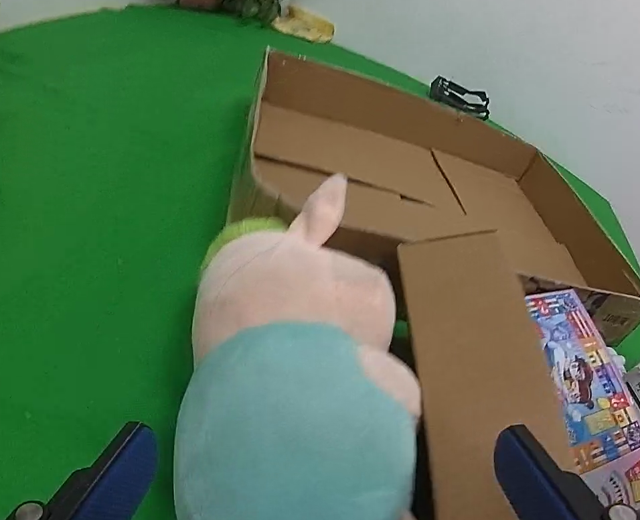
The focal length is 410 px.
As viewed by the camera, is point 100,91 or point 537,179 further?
point 537,179

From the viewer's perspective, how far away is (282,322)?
151 millimetres

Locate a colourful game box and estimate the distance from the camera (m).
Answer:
[590,382], 0.225 m

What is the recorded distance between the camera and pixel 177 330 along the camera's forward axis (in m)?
0.218

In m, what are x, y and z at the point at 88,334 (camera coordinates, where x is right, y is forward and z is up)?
(-0.128, 0.197, -0.038)

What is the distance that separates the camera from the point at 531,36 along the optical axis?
0.862 meters

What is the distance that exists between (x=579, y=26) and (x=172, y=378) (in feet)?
3.856

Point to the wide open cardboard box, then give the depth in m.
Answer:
[428,176], 0.487 m

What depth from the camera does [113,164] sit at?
31.5 cm

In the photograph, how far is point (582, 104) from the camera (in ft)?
2.895

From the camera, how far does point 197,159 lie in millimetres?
355

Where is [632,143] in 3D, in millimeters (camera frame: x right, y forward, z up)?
(845, 849, 343)

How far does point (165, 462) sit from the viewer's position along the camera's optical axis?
16.3 cm

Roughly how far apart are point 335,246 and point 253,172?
63mm

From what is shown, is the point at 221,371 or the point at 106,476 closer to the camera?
the point at 106,476

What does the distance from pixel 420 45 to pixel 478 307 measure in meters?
1.038

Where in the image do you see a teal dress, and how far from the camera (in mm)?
(294,411), 118 mm

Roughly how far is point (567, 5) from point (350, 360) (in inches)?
44.96

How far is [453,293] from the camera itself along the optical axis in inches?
7.52

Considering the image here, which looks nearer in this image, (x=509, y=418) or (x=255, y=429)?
(x=255, y=429)
